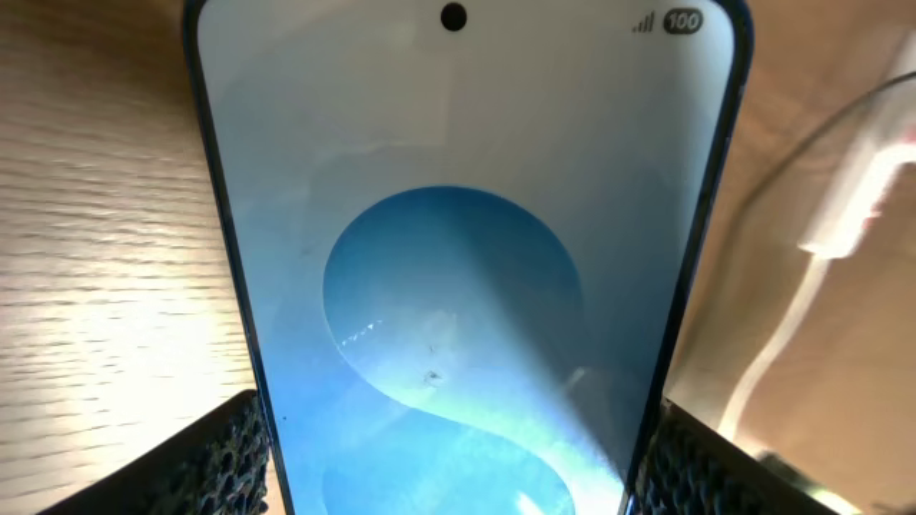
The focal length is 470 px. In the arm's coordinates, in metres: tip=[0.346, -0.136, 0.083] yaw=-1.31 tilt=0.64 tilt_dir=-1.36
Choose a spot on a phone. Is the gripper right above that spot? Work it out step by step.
Phone: at (468, 145)
Going straight down, the gripper lands at: (457, 422)
Offset right in the picture ≈ 0.000 m
Offset up in the picture ≈ 0.058 m
Picture right, in the arm's axes = (cos(yaw), sin(yaw)) = (cos(-1.31), sin(-1.31)) = (0.258, -0.966)
Picture up, in the arm's axes = (-sin(yaw), cos(yaw)) = (0.966, 0.258)
Move = offset right × picture right + offset up × picture up = 0.000 × (0.258, -0.966) + 0.058 × (0.966, 0.258) = (0.056, 0.015) m
Target = tip + move = (0.346, -0.136) + (0.056, 0.015) = (0.402, -0.121) m
Distance to move = √(0.056² + 0.015²) = 0.058 m
Lined up (within 0.02 m)? 0.058 ≥ 0.02, so no
